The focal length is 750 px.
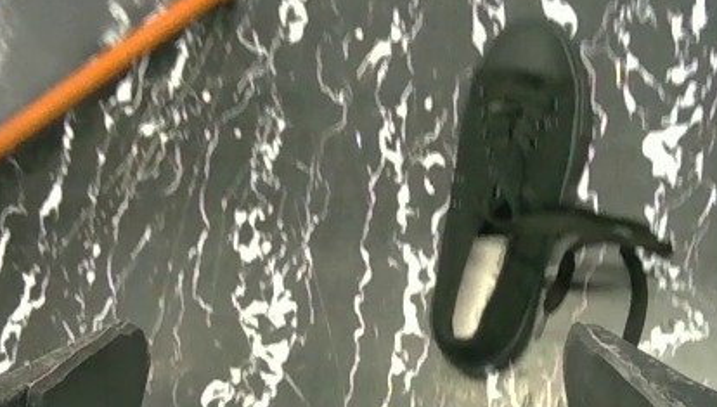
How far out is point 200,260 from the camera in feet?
1.89

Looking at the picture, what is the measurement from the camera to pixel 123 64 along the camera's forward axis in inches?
25.67

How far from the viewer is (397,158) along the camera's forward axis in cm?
56.4

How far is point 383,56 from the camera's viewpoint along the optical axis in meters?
0.60

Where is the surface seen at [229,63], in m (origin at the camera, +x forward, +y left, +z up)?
(0.641, 0.107, 0.116)

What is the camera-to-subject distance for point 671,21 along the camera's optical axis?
21.52 inches

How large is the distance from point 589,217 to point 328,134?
8.56 inches

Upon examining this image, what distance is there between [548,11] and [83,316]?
0.43 metres

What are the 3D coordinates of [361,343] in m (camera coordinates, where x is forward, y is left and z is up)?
(0.517, -0.002, -0.098)

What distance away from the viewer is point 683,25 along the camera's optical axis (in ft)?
1.78

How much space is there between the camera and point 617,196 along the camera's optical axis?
1.667 ft

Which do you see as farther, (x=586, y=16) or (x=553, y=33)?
(x=586, y=16)

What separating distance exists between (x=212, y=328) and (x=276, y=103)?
0.613 ft

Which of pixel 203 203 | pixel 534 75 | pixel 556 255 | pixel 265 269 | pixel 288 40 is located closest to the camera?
pixel 556 255

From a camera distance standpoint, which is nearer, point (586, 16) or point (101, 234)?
point (586, 16)

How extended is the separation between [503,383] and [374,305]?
0.10 metres

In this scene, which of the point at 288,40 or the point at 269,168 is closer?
the point at 269,168

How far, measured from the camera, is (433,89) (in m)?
0.58

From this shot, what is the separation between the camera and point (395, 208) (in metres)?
0.55

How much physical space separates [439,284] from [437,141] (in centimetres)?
12.8

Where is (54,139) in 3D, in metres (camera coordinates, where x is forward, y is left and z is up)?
(0.660, 0.261, 0.054)

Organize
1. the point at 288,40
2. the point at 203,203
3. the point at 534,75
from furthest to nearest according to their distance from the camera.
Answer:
the point at 288,40, the point at 203,203, the point at 534,75

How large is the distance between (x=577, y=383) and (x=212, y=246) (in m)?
0.47
